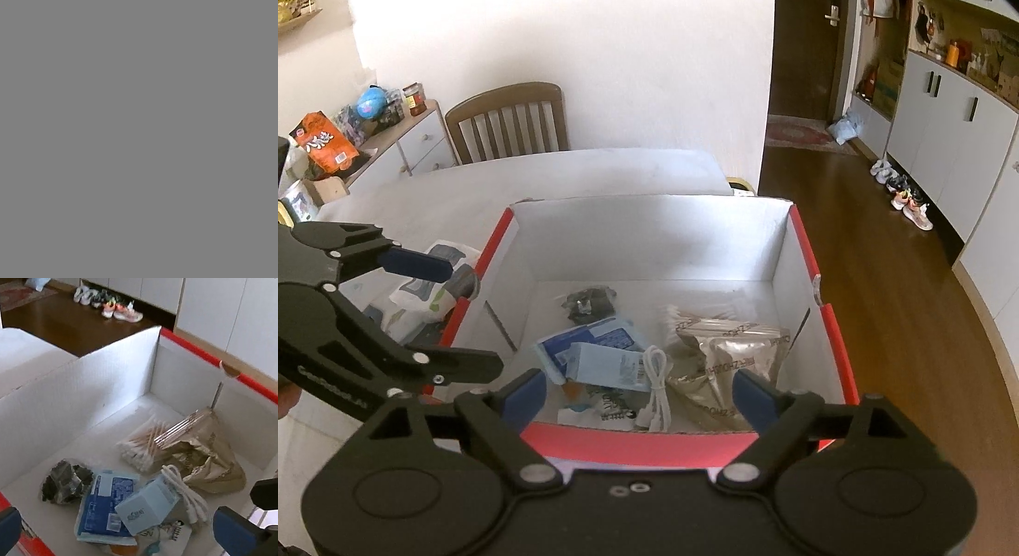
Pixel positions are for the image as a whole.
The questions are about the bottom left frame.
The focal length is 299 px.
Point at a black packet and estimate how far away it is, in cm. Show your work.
Location: (63, 481)
Edges: (60, 505), (73, 463)
Apparent size = sqrt((73 - 60)^2 + (505 - 463)^2) = 44 px
Physical size ≈ 4.1 cm
Distance = focal length * physical size / apparent size = 299 * 4.1 / 44 = 27.9 cm
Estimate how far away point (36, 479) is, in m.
0.31
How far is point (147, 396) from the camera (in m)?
0.41
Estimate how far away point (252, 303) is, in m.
1.51
